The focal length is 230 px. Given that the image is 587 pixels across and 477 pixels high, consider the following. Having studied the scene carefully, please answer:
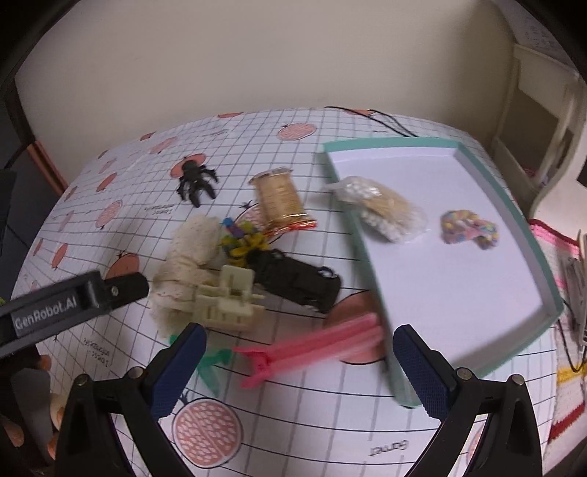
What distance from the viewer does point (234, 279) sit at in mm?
146

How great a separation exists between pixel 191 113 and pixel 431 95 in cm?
59.7

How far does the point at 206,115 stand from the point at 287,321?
0.572m

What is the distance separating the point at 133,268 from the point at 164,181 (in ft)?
0.558

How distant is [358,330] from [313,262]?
8.0 centimetres

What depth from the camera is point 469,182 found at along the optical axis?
240 millimetres

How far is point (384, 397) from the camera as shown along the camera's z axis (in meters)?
0.137

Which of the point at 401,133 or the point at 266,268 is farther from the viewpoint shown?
the point at 401,133

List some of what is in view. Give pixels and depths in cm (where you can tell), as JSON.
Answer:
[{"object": "teal tray", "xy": [531, 243]}, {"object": "pastel bracelet", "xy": [469, 229]}, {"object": "black toy car", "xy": [297, 282], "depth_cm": 16.8}, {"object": "cream plastic toy", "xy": [228, 297], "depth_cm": 13.9}, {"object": "wrapped cracker packet", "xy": [280, 196], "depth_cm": 22.2}, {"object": "pink clip", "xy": [312, 348], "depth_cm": 14.4}]

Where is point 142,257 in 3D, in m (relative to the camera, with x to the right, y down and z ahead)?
(-0.193, -0.002, 0.234)

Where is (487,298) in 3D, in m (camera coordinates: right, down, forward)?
(0.186, 0.038, 0.160)

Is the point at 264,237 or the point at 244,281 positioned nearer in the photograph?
the point at 244,281

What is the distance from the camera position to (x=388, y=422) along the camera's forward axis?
0.126 metres

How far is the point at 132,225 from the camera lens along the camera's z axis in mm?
270

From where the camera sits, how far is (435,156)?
0.273 meters

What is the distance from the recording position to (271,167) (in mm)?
291

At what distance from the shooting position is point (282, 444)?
0.125m
